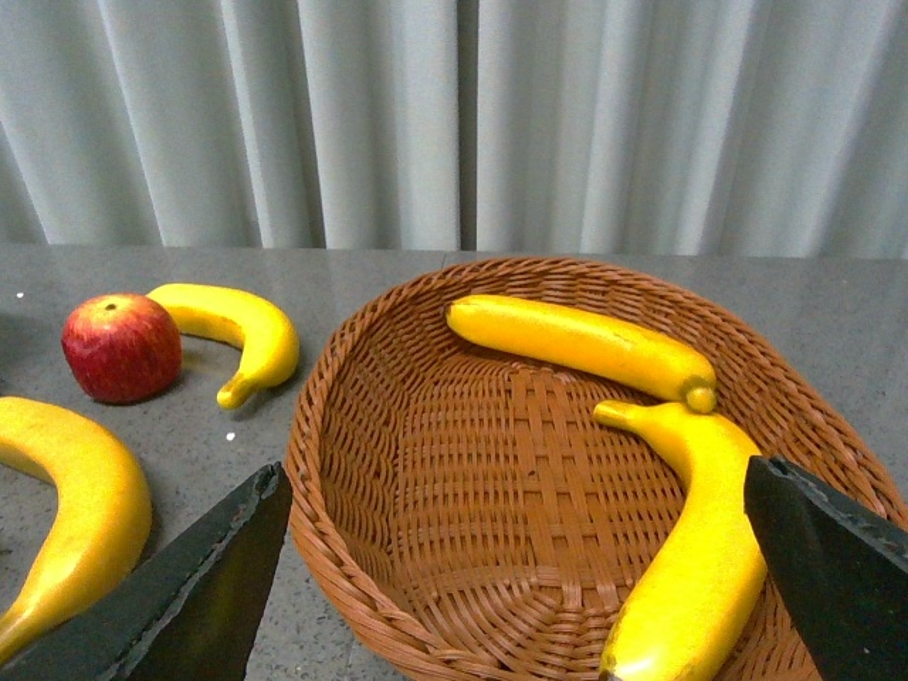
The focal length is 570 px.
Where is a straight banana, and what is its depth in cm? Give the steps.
Pixel: (580, 345)
Opposite edges: (452, 302), (715, 383)
Apparent span = sqrt((715 - 452)**2 + (383 - 302)**2) = 275 px
Real span ~ 17.8 cm
Distance from the camera = focal length * real span / apparent span = 570 * 17.8 / 275 = 36.9 cm
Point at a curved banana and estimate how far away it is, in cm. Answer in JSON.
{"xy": [697, 555], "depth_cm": 21.2}
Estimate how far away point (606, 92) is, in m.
0.552
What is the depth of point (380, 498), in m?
0.284
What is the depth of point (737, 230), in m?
0.641
